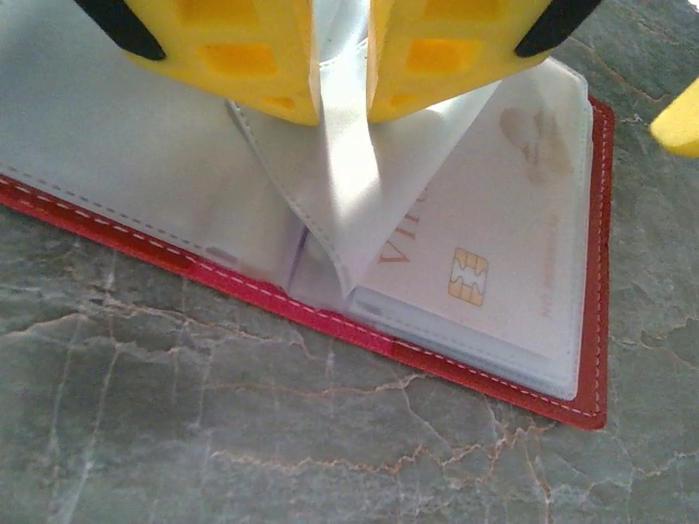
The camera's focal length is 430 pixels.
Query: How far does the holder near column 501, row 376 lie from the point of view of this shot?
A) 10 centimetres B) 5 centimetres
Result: A
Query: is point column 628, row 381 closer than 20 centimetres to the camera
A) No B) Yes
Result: B
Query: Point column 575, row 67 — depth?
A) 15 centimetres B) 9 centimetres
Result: A
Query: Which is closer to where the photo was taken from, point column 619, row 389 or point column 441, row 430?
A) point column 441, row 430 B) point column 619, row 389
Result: A
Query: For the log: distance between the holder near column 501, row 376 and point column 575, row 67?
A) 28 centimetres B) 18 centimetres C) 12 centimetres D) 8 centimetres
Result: C
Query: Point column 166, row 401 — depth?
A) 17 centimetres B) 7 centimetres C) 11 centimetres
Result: B
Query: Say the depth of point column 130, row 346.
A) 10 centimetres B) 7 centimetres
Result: B
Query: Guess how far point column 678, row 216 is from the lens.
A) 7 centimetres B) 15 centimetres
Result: B
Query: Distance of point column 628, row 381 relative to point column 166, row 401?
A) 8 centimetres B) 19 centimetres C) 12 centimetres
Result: C
